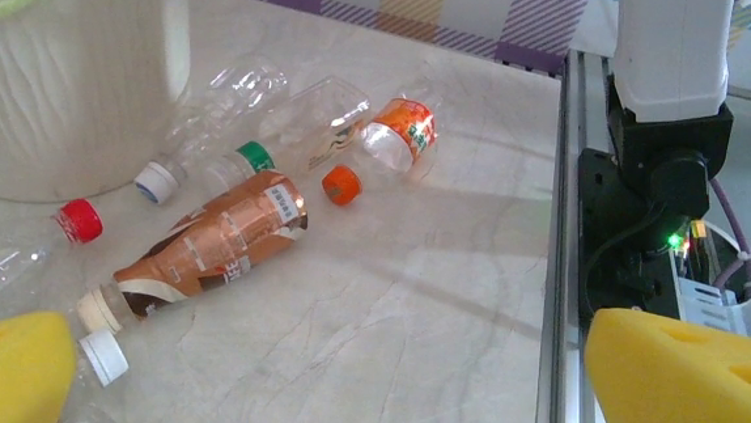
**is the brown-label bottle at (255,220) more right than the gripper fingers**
No

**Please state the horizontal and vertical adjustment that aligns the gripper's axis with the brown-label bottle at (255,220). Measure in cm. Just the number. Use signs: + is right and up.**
(-4.8, -13.1)

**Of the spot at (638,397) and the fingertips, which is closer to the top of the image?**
The fingertips

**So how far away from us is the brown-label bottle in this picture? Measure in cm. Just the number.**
35.5

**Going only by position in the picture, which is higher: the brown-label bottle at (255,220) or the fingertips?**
The brown-label bottle at (255,220)

